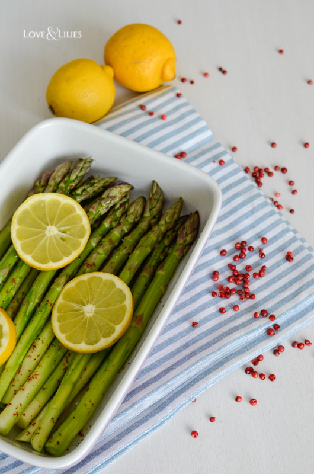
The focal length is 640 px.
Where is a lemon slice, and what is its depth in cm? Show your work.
Location: (92, 312)
Endpoints: (61, 342), (123, 282)
Size in the image = √((123 - 61)² + (342 - 282)²) = 86 px
Real size ≈ 6.3 cm
Depth = focal length · real size / size in the image = 640 · 6.3 / 86 = 46.9 cm
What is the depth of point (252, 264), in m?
0.547
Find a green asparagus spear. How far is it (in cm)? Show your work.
Location: (124, 341)
Endpoints: (55, 455), (197, 213)
Size in the image = √((197 - 55)² + (455 - 213)²) = 281 px
Real size ≈ 20.5 cm
Depth = focal length · real size / size in the image = 640 · 20.5 / 281 = 46.7 cm
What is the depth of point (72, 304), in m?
0.475
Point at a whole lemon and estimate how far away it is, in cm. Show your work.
Location: (140, 57)
Endpoints: (111, 37), (173, 78)
Size in the image = √((173 - 111)² + (78 - 37)²) = 74 px
Real size ≈ 6.6 cm
Depth = focal length · real size / size in the image = 640 · 6.6 / 74 = 57.1 cm
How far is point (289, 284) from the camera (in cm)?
53.9
